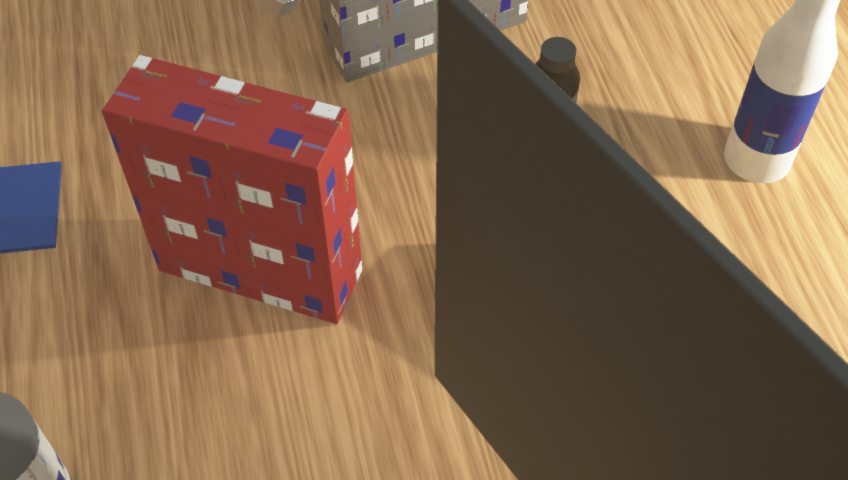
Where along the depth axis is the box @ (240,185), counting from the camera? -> 79.3 cm
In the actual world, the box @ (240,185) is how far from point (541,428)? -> 28.0 cm
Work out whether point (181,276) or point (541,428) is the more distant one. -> point (181,276)
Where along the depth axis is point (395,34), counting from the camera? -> 104.2 cm
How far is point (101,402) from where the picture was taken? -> 87.3 cm
